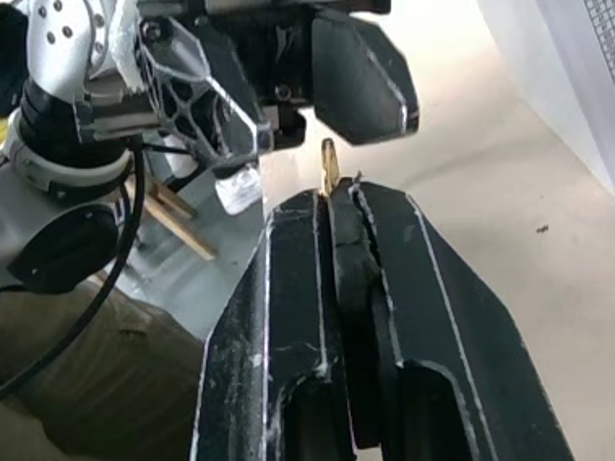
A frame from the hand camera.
> How far away from the viewer does the surface at (148,392) sit?
[A] 145.1 cm
[B] 72.7 cm
B
> If I'm looking through this camera, how far away is the surface at (544,417)?
[A] 2.0 cm
[B] 3.6 cm
[C] 6.4 cm
C
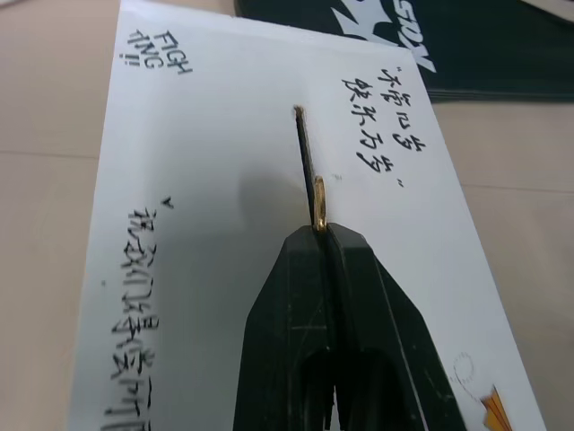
> How far away from the viewer does the surface at (452,192) sit?
[A] 1.7 cm
[B] 13.8 cm
[C] 3.5 cm
[D] 6.9 cm
B
> If I'm looking through this camera, how far away is the gold coin at (318,203)?
[A] 15.6 cm
[B] 22.6 cm
[C] 7.4 cm
[D] 10.7 cm
D
